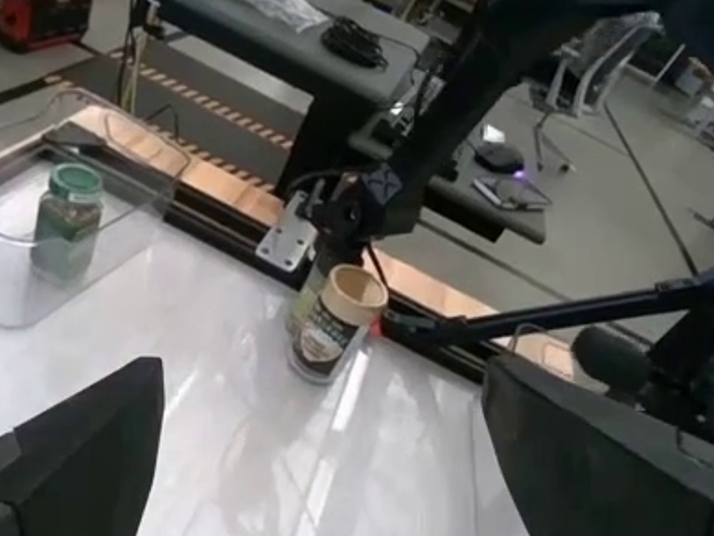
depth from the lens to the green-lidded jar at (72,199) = 52 centimetres
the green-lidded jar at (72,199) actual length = 11 centimetres
